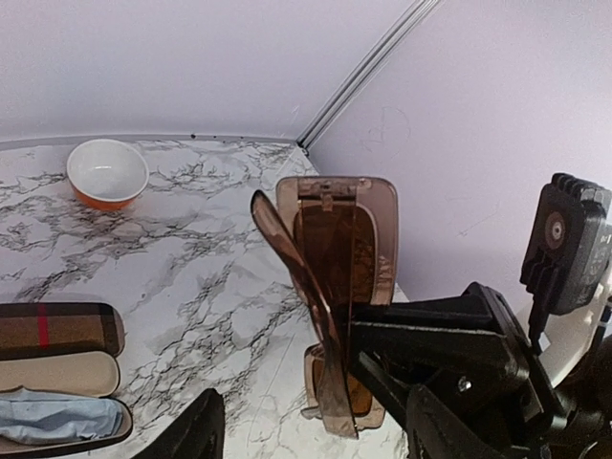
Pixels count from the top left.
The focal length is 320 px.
Check the distance from my fingertips to the brown case at (81, 373). (Unit: inches)
Answer:
The separation between the fingertips and the brown case at (81, 373) measures 10.8 in.
